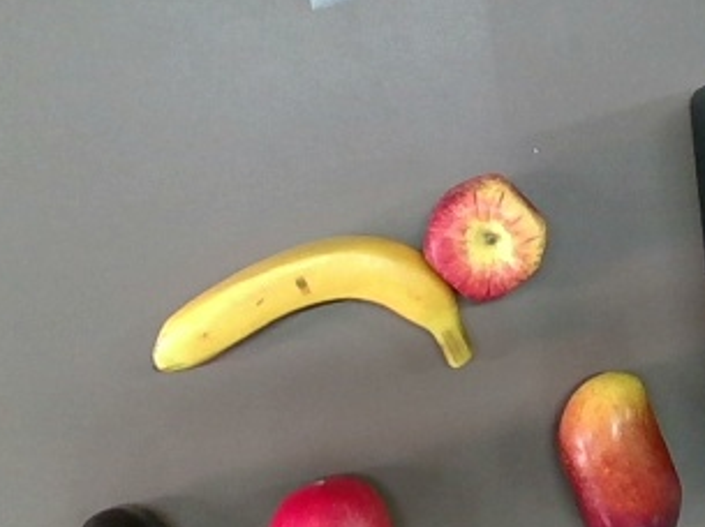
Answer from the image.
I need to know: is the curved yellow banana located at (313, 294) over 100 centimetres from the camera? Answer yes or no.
No.
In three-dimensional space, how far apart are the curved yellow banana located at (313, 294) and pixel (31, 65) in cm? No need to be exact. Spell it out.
Twenty-two centimetres.
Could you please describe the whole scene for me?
Several pieces of fruit, or realistic models of them, rest on a plain grey surface. A yellow banana touches a red and yellow apple near the middle, while a mango-like fruit, a red round item and a dark object sit along the bottom, partly cut off by the frame. Another dark object is just visible at the right edge.
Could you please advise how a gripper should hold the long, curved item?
Gently, across its middle.
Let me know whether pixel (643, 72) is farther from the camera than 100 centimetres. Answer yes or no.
No.
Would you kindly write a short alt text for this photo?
Assorted colourful fruit spread out on a plain grey surface, seen from above.
